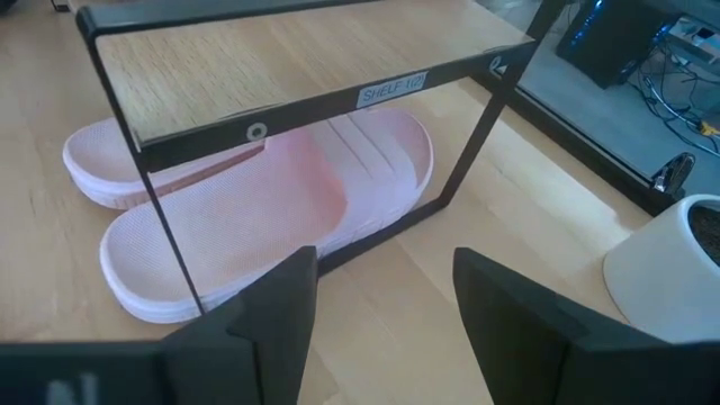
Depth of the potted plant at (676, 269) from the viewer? approx. 23.4 cm
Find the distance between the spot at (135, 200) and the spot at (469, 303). approx. 23.1 cm
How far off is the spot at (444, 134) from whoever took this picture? approx. 36.7 cm
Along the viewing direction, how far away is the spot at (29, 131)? approx. 27.6 cm
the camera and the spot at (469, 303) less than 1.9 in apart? no
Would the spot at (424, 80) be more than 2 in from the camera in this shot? yes
